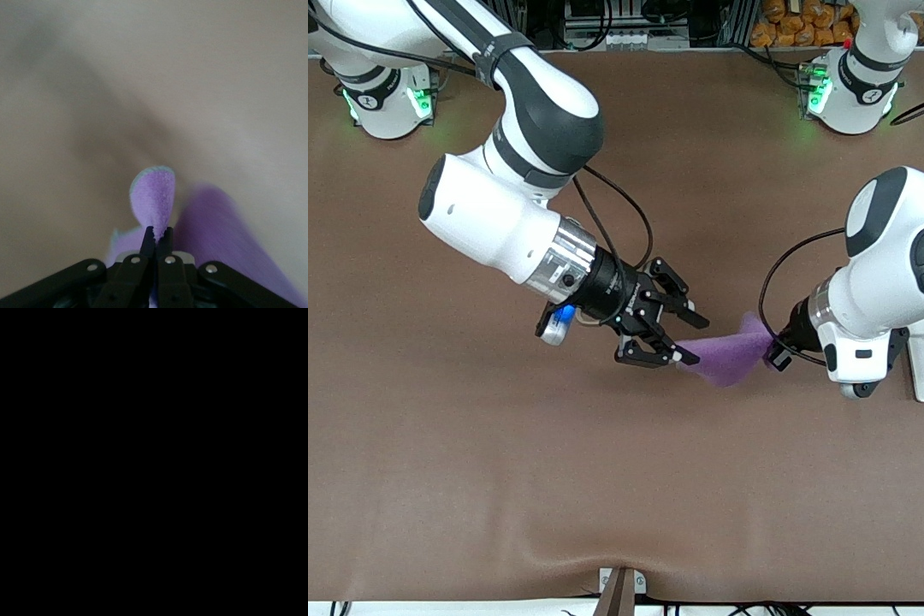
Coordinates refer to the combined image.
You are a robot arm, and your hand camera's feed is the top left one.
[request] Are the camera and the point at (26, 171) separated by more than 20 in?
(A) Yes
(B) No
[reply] B
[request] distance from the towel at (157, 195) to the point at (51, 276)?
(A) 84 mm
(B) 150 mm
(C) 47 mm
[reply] A
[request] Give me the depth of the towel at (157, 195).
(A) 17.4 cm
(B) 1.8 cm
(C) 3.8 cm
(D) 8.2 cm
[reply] A
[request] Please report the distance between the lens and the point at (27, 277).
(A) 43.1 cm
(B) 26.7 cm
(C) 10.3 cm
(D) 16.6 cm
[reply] A
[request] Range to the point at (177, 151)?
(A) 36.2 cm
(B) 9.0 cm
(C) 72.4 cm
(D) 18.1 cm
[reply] A
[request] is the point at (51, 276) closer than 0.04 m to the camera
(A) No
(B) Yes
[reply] A
